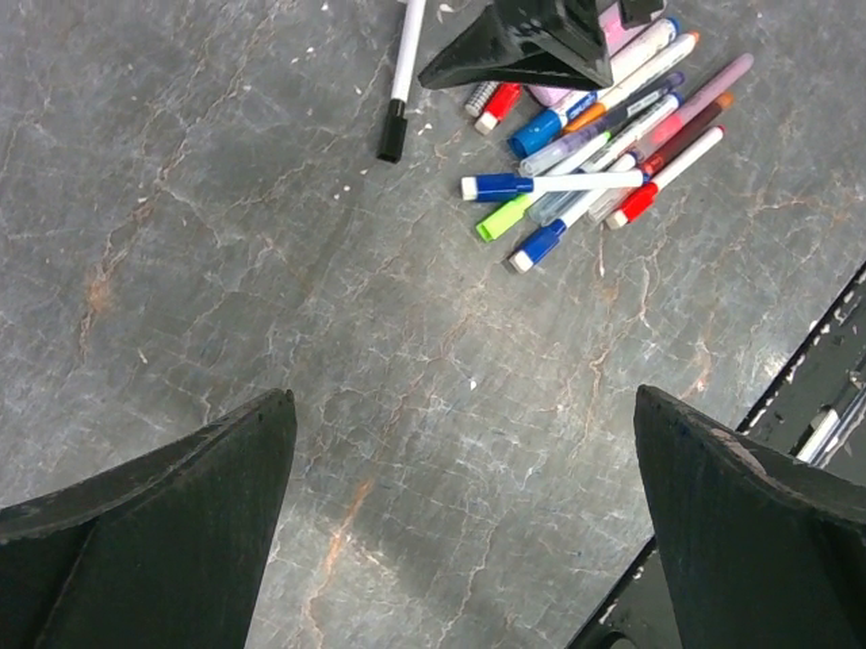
| the small metal spring left/right from fingers | right 0.6 centimetres |
| TCP lateral offset to the black cap | left 4.0 centimetres |
| jaw tips to the black cap forward along the tool axis | 19.7 centimetres |
| remaining end effector advance to the small metal spring | 23.1 centimetres |
